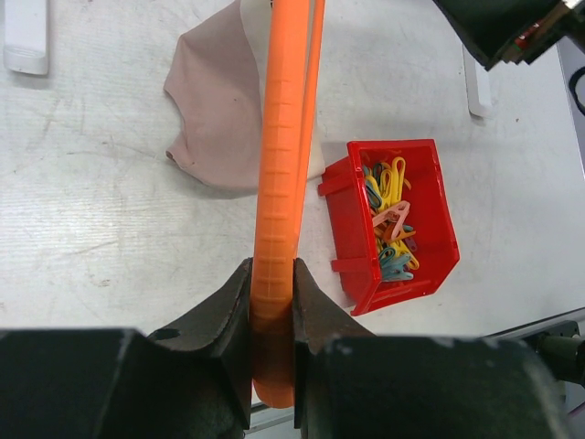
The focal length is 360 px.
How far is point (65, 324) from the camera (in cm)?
30.4
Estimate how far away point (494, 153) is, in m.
0.574
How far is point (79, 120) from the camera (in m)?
0.331
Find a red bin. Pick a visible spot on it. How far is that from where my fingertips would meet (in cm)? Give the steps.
Where the fingertips would meet: pixel (278, 265), depth ≈ 14.9 cm
Red bin: pixel (342, 187), depth ≈ 38.2 cm
Ahead = object depth - fingertip depth = 38.2 - 14.9 = 23.3 cm
Right of the fingertips ≈ 6.0 cm
Down from the fingertips ≈ -5.6 cm
Straight-line distance = √(ahead² + right² + down²) = √(23.3² + 6.0² + (-5.6)²) = 24.7 cm
